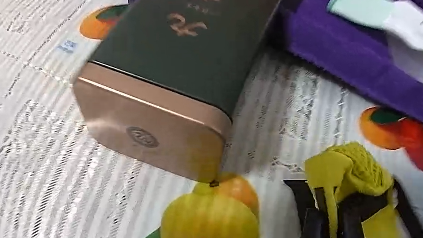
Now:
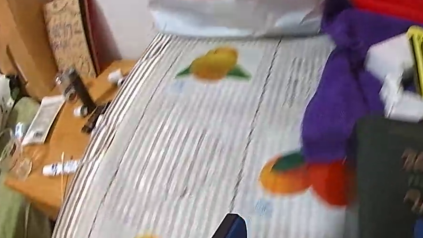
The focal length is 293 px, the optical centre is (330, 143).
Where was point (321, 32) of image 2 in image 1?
out of view
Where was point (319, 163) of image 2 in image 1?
hidden
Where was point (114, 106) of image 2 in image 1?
out of view
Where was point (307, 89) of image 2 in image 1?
out of view
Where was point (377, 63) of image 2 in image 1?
out of view
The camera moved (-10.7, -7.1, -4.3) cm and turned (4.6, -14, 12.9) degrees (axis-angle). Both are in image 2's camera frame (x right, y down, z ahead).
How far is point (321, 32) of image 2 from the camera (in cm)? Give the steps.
Match in image 1: out of view, so can't triangulate
Depth by eye ≈ 38.2 cm
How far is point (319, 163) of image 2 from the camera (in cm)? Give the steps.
Match in image 1: hidden, so can't triangulate
Depth by eye ≈ 26.1 cm
